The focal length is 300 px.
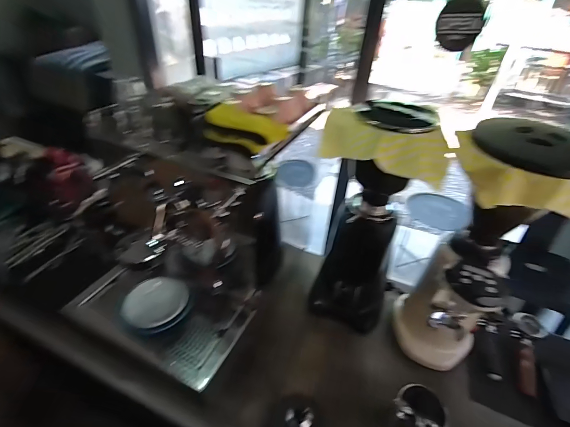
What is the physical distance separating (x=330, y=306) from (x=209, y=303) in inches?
13.93

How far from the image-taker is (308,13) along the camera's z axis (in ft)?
4.92

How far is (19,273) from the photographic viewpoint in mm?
1029

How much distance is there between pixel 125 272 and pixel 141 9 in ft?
5.82

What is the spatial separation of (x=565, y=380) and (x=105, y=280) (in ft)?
4.34

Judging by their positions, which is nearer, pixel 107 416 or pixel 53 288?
pixel 53 288

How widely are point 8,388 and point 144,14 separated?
205.0 cm

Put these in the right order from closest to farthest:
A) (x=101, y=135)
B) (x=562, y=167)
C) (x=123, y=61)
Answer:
(x=562, y=167) < (x=101, y=135) < (x=123, y=61)

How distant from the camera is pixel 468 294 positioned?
58.7 centimetres

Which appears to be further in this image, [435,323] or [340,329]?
[340,329]

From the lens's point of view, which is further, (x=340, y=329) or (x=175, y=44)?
(x=175, y=44)

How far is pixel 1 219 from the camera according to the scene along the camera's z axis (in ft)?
3.89

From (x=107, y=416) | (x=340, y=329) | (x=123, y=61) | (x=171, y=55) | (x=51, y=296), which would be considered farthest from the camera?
(x=171, y=55)

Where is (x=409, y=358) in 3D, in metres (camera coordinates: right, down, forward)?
(0.344, 0.401, 0.838)

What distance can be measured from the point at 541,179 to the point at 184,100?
2.270ft

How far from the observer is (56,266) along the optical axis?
3.493ft

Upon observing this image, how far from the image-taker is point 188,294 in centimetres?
73.0

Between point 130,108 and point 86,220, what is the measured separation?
67.2cm

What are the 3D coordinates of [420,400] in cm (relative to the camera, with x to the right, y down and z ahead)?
(28.0, 38.5, 62.5)

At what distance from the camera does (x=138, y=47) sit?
6.423 ft

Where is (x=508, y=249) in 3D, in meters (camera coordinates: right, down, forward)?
(1.088, 0.174, 1.476)

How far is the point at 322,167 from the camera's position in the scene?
150.3 centimetres

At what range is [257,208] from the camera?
858 mm
